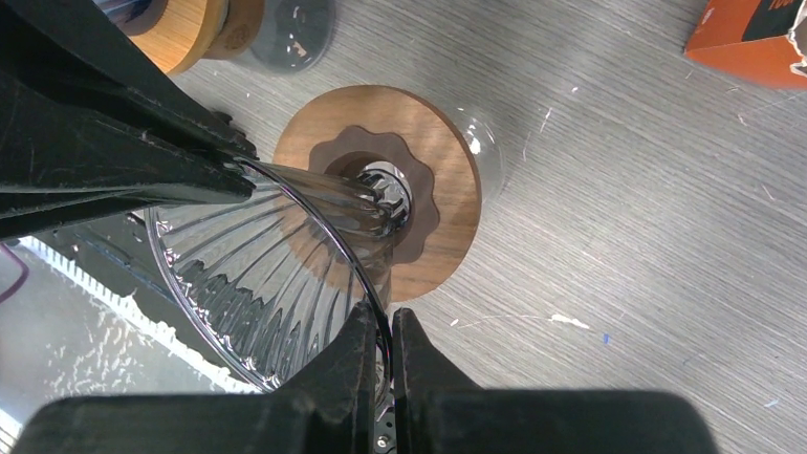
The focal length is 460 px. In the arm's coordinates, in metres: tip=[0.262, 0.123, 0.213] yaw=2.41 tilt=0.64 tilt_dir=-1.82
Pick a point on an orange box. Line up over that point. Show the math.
Orange box: pixel (755, 36)
Spot straight below the gripper: (433, 257)
Error right in the image ~ 0.115 m
Error up in the image ~ 0.089 m
Image right, in the arm's axes = (cos(yaw), sin(yaw)) = (cos(2.41), sin(2.41)) = (-0.744, 0.668)
Image up, in the arm's axes = (-sin(yaw), cos(yaw)) = (-0.668, -0.744)
Move = error right * image right + error up * image up = 0.115 * (-0.744, 0.668) + 0.089 * (-0.668, -0.744) = (-0.145, 0.011) m
Goal = tip + move = (0.262, 0.123) + (-0.145, 0.011) = (0.117, 0.134) m
Length of the move = sqrt((-0.145)**2 + 0.011**2) = 0.145 m
Lined up to begin with (within 0.02 m)? 0.145 >= 0.02, so no
